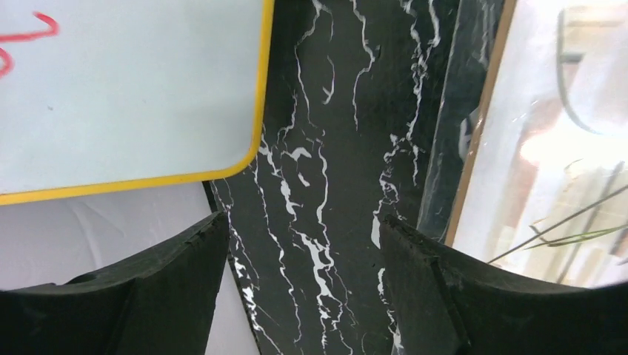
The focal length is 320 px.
Can you estimate how far the point at (179,71) is from the point at (348,37), in centimetres?
about 9.2 cm
Camera-to-point at (297,183) range, in centimetres?
about 23.6 cm
Guess how far the point at (335,52) is from the lens. In centimetres, please.
about 18.3 cm
is the point at (179,71) nearer to camera compared to the point at (365,272)
yes
Depth to the point at (125,222), please. In centimetres, please.
about 28.5 cm
Tell me if the point at (348,37) is beyond 8 cm from the camera.
yes
Depth of the point at (115,47) from the viewer, in centimetres?
about 14.5 cm
